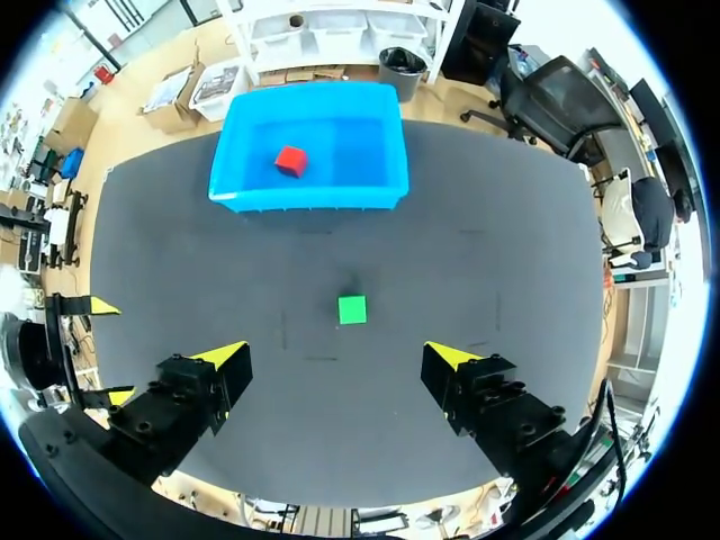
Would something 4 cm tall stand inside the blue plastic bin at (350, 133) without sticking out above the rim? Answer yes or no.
yes
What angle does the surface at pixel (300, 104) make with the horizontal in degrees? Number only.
86
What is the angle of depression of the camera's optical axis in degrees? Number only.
85
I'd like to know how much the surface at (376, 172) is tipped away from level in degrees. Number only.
3
